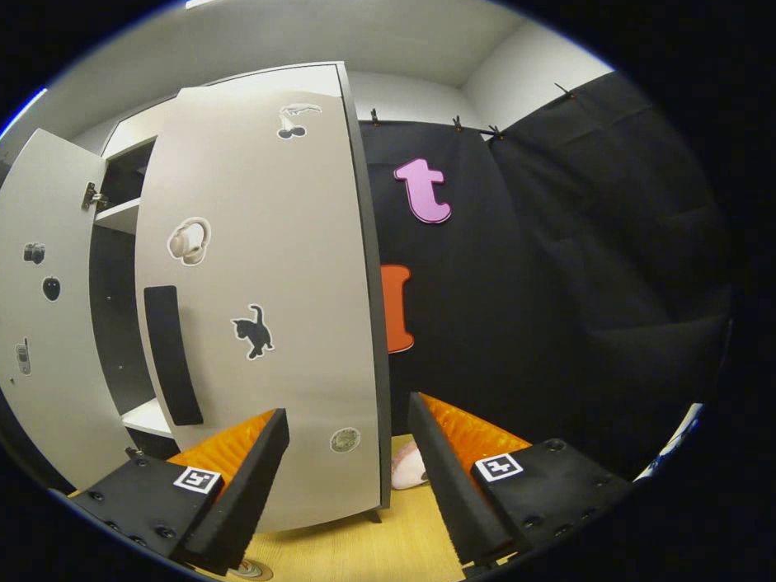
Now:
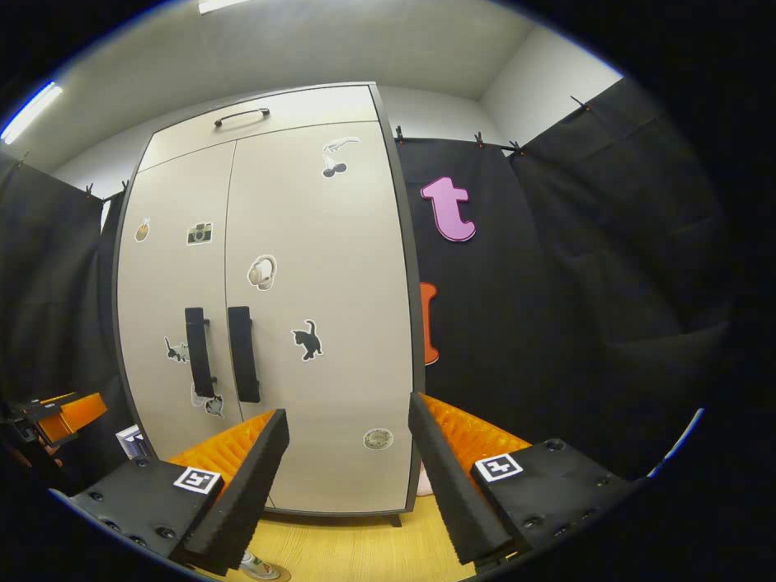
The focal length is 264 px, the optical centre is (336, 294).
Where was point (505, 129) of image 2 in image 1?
[485, 115]
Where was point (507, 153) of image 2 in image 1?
[486, 137]
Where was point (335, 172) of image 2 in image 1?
[292, 134]
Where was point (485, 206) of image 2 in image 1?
[461, 188]
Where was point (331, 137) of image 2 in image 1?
[291, 101]
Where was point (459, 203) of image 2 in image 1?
[434, 184]
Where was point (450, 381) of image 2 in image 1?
[426, 371]
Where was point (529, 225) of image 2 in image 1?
[507, 209]
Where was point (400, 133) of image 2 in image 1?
[375, 116]
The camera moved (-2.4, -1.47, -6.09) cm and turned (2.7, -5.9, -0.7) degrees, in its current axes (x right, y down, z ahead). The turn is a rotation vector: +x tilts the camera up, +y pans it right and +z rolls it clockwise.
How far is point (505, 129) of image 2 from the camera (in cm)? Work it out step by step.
In image 1: (485, 115)
Lens distortion: too large to triangulate
Estimated depth ≈ 94.1 cm
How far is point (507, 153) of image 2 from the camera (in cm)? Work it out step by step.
In image 1: (486, 137)
Lens distortion: too large to triangulate
Estimated depth ≈ 93.3 cm
